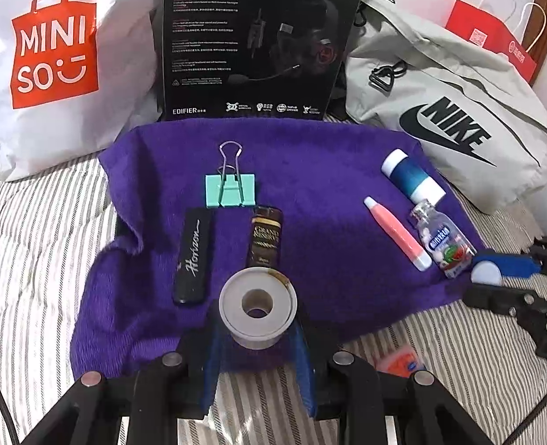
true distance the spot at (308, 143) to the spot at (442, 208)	17.1 cm.
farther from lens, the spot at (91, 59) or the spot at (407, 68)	The spot at (407, 68).
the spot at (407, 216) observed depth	26.5 cm.
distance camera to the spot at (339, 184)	27.1 cm.
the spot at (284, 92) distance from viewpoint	30.6 cm.
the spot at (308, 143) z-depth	28.5 cm.
